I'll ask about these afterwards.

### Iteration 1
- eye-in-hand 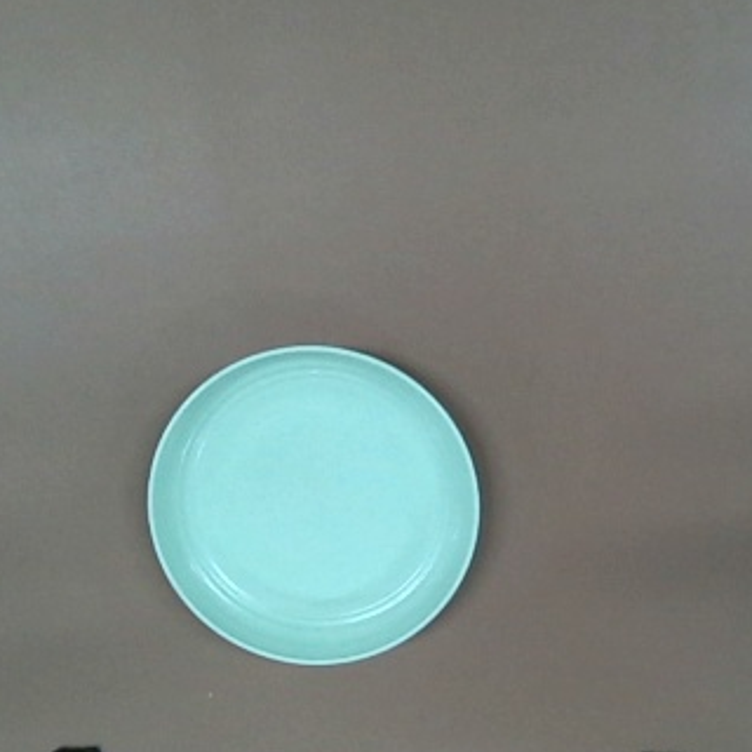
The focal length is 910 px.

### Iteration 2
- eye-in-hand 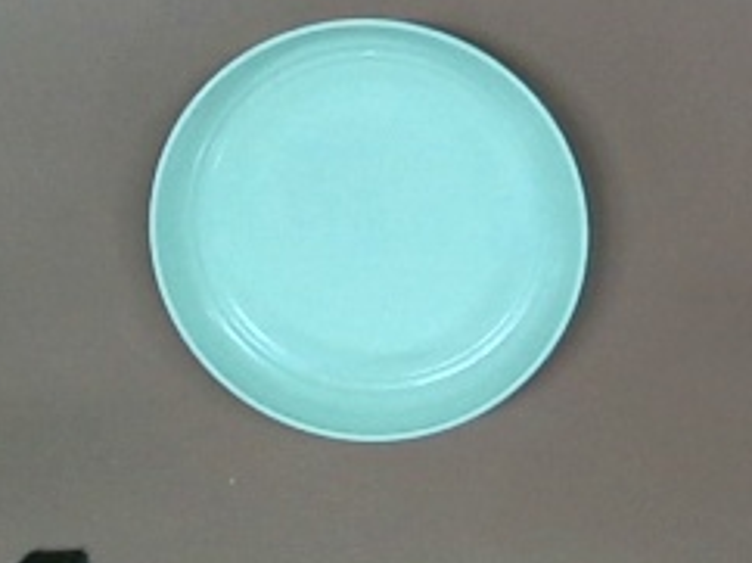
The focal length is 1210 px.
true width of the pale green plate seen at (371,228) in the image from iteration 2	20 cm
